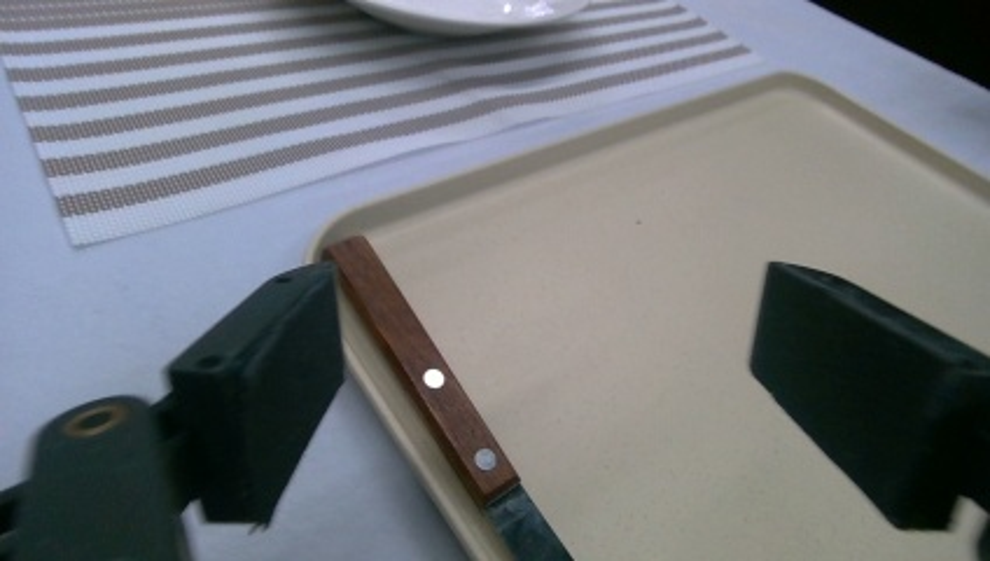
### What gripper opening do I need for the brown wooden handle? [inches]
0.5 in

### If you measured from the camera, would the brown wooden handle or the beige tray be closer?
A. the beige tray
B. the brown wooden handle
B

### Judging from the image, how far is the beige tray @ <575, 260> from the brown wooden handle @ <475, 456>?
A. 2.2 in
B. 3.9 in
B

